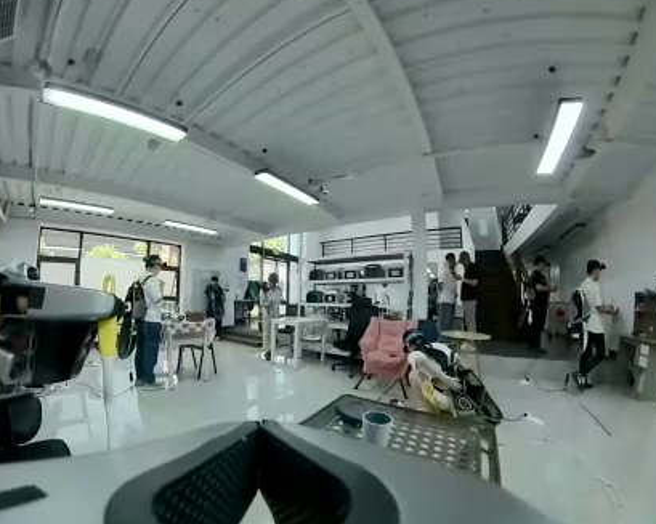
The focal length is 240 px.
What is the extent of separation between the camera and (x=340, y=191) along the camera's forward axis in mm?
4083

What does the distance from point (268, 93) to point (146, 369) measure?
3112mm

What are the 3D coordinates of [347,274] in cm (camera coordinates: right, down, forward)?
(34.2, 22.0, 434.4)

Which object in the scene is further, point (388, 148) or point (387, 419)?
point (388, 148)

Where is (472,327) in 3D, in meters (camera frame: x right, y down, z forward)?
(2.551, 1.041, 4.011)

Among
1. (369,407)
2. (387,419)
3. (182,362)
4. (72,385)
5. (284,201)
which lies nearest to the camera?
(387,419)

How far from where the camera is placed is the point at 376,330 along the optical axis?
127.39 inches

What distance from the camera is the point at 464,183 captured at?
142.50 inches

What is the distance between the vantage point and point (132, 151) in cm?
227.2

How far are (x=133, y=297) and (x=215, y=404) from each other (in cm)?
145.9

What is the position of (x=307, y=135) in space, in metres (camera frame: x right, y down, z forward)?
(-0.182, -1.414, 2.627)

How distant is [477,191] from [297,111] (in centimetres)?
310.3

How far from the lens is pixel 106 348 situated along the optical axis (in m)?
0.14

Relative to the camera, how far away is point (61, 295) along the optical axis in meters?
0.12

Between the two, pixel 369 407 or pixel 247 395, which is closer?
pixel 369 407

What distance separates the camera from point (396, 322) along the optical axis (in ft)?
10.66

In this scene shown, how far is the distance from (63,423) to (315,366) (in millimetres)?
3422

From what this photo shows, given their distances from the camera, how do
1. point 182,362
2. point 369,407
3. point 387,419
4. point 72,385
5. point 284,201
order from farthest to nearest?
point 284,201 > point 182,362 > point 72,385 > point 369,407 > point 387,419

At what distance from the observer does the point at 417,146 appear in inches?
111.57

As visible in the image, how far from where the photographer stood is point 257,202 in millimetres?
4247

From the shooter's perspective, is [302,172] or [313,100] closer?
[313,100]

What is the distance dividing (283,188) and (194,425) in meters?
2.85

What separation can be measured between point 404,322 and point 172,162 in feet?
12.26
